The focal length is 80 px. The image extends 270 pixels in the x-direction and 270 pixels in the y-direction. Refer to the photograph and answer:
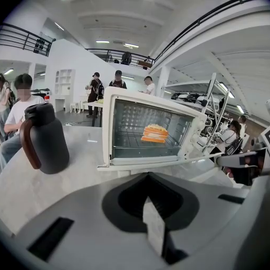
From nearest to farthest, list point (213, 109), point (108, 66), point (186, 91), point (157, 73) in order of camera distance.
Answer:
point (213, 109), point (186, 91), point (108, 66), point (157, 73)

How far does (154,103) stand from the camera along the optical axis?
21.5 cm

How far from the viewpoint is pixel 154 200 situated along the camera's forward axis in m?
0.084

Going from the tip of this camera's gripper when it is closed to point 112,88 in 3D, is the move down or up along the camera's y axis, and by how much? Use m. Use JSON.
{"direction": "up", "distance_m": 0.163}

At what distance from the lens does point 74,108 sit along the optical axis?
3.206 meters

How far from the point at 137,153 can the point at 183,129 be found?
0.818 ft

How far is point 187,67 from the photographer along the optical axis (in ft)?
6.892

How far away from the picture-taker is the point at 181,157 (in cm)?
36.1

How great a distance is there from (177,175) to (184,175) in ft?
0.120

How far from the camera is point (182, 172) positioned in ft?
0.995

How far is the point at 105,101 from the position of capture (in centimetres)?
18.6

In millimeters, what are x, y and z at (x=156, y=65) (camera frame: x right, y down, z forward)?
(910, -3265, 2869)

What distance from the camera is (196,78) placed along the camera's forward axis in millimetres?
2559

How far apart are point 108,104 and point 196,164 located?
51.5 cm

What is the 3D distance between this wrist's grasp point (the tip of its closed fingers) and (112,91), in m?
0.191

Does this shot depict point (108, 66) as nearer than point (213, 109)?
No

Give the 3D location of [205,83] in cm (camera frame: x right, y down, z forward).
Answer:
(113.8, -87.1, 86.5)

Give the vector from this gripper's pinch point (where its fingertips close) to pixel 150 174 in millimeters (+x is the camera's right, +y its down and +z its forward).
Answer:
(-5, 0, -11)

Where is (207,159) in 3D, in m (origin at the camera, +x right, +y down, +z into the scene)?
(0.494, 0.180, 0.407)

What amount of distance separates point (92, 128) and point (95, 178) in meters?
0.419

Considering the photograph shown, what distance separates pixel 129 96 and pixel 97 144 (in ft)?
1.053

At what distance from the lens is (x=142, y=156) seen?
35.2 cm

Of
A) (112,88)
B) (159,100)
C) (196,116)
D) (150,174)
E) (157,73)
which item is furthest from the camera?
(157,73)

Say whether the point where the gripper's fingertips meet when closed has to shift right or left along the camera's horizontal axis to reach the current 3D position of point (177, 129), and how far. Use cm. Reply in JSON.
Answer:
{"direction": "right", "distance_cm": 19.6}

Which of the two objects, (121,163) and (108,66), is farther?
(108,66)

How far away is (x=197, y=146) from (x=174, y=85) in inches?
69.30
